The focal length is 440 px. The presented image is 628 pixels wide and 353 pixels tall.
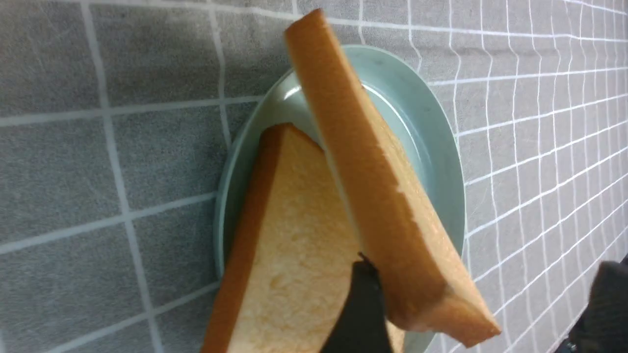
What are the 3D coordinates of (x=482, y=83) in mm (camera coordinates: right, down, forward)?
(132, -79, 354)

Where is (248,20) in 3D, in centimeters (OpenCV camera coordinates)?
(-3.1, -7.3, 20.0)

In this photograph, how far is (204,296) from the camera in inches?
7.56

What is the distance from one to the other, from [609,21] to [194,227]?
64.7cm

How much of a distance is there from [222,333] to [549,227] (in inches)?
15.85

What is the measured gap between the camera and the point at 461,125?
33.6cm

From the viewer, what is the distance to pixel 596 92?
560mm

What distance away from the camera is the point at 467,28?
33.6cm

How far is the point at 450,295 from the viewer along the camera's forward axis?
114 millimetres

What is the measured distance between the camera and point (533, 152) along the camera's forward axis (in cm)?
42.7

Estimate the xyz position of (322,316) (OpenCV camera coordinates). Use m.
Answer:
(0.002, 0.057, 0.186)

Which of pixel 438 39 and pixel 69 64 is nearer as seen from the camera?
pixel 69 64

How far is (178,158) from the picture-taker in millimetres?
182

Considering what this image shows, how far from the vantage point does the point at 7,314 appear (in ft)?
0.474

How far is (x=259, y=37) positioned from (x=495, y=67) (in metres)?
0.239

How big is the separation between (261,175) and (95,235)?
0.065m

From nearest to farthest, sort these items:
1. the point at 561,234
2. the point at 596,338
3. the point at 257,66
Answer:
the point at 596,338
the point at 257,66
the point at 561,234

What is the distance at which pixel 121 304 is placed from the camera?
0.556 feet

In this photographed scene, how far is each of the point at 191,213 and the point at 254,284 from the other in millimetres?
45

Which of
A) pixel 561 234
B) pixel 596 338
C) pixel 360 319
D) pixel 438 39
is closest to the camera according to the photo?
pixel 360 319

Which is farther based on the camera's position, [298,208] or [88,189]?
[298,208]

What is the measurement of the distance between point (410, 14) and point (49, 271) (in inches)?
9.64

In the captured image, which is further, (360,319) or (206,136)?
(206,136)
